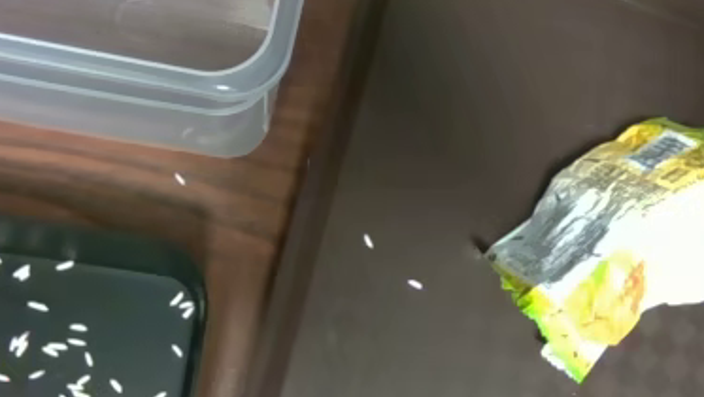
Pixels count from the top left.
- How far back from the lens is pixel (576, 72)?
- Seen from the camera, pixel (576, 72) lies at a depth of 31.1 centimetres.
- What's the z-distance of pixel (504, 218) from the camera?
- The estimated depth of pixel (504, 218) from the camera is 28.8 centimetres.
- Let me know the depth of pixel (110, 137).
- The distance from the camera to pixel (110, 137) is 28.1 centimetres.
- Determine whether pixel (621, 101) is located at a distance greater than 22 centimetres from the camera. Write 1 for yes and 0 for no.
- 1
- For this image, is the camera closer to pixel (459, 29) or not, when compared with pixel (484, 379)? Write 1 for yes and 0 for no.
- 0
